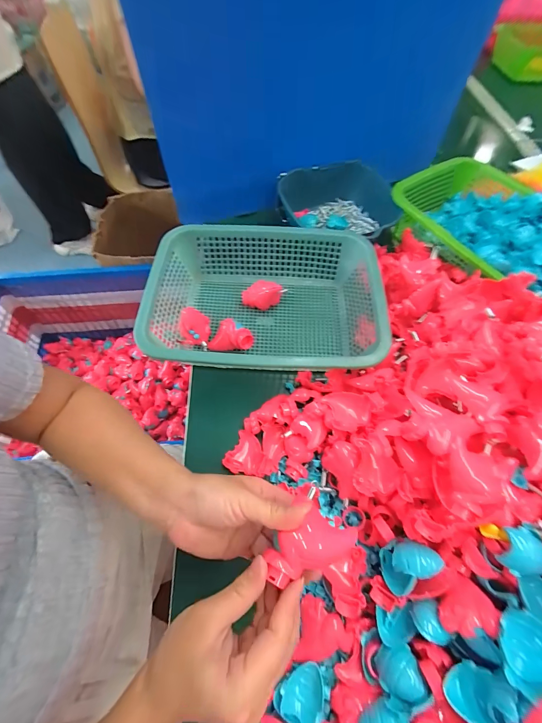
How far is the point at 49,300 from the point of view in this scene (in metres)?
1.021

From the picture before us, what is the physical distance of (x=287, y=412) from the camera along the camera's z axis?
1.339 ft

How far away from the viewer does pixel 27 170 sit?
4.030 ft

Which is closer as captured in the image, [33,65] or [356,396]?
[356,396]

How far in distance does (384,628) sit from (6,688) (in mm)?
329

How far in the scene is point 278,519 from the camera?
0.233 m

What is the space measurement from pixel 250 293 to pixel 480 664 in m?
0.505

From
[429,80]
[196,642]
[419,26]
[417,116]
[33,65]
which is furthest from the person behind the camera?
[33,65]

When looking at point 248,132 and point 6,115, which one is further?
point 6,115

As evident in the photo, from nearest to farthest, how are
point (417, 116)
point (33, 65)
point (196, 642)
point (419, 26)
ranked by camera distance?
1. point (196, 642)
2. point (419, 26)
3. point (417, 116)
4. point (33, 65)

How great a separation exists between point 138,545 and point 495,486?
0.424 m

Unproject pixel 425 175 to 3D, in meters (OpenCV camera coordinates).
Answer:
(0.299, -0.363, 0.594)

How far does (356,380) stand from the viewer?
0.412 meters

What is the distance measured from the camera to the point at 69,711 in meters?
0.288

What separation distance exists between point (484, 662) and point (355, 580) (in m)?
0.117

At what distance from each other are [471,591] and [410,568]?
53 mm

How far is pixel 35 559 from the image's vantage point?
0.291 metres

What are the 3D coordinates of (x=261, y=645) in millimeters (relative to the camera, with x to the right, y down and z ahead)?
(-6, 189, 198)

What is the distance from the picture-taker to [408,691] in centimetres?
26.1

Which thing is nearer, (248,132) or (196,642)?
(196,642)

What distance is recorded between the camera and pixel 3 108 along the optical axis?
1.060 m

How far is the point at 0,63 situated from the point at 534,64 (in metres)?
1.717

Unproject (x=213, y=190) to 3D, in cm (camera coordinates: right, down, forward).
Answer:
(-10.5, -30.9, 54.7)
